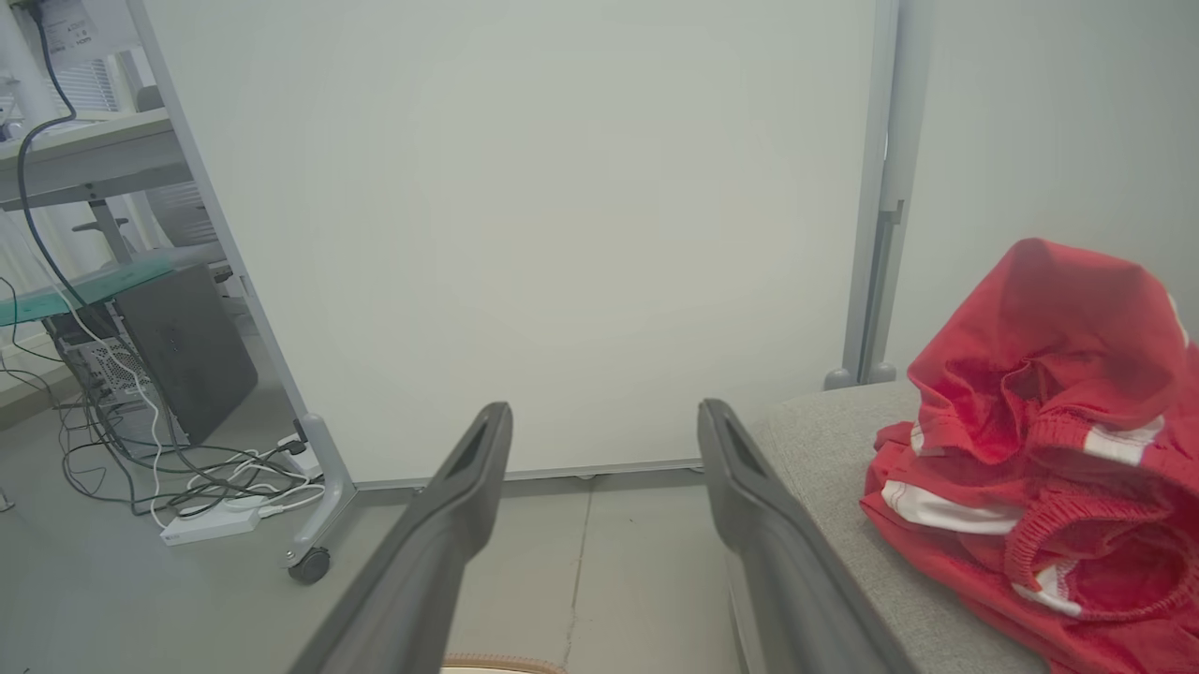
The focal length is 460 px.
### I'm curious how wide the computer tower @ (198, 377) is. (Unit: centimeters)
~50 centimeters

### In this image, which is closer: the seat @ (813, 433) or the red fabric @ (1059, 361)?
the red fabric

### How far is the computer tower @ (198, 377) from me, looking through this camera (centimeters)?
~139 centimeters

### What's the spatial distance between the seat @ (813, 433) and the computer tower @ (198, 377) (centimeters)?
~173 centimeters

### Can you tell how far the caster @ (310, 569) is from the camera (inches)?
~31 inches

